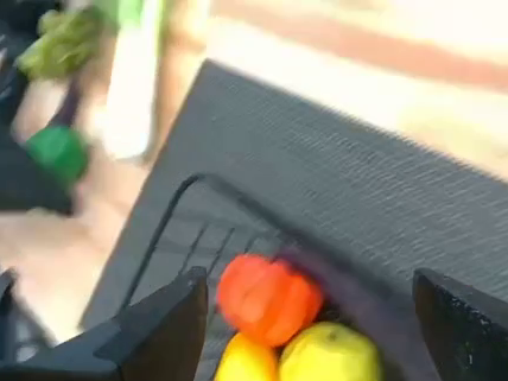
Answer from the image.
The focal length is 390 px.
Query: What's the left-right separation from the fingertips to the green apple?
[A] 2.3 centimeters right
[B] 2.3 centimeters left
Result: A
Query: Along the approach direction, how far is the green apple past the fingertips?
[A] 9.7 centimeters
[B] 5.5 centimeters
Result: A
Query: From the camera's perspective on the wrist, up or down to point at the green apple?
[A] down
[B] up
Result: A
